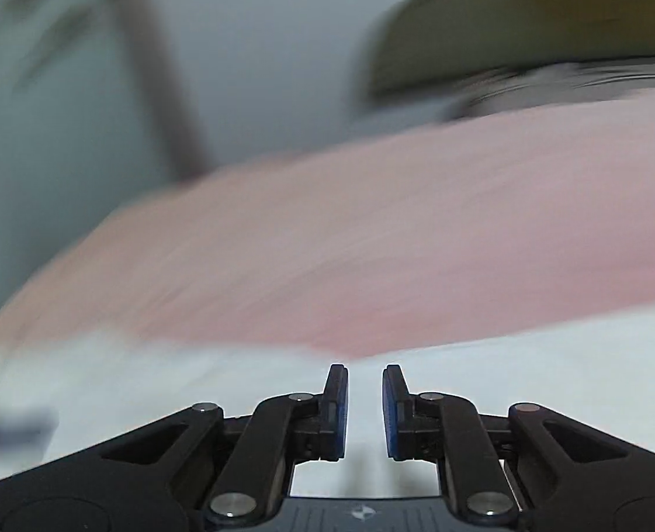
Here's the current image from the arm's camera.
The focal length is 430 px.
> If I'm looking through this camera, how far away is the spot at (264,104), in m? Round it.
1.66 m
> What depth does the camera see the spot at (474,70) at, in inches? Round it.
52 in
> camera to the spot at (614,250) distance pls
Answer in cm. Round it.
29 cm
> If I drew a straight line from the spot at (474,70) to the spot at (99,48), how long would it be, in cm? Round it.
138 cm
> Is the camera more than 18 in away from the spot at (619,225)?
no
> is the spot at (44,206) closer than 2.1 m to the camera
yes
